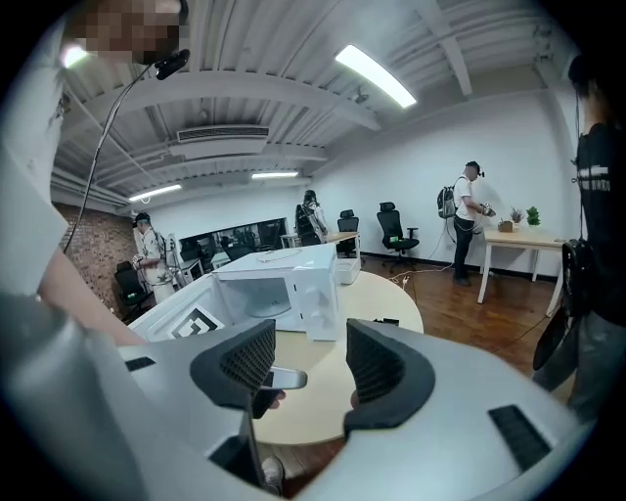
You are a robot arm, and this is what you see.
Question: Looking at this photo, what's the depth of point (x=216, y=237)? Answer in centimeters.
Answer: 393.6 cm

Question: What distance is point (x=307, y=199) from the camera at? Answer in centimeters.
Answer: 222.5 cm

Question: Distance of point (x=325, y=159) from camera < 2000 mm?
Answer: No

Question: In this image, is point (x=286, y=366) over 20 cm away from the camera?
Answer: Yes

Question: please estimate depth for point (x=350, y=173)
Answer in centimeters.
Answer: 322.9 cm

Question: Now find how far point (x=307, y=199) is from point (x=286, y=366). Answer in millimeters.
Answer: 2177 mm

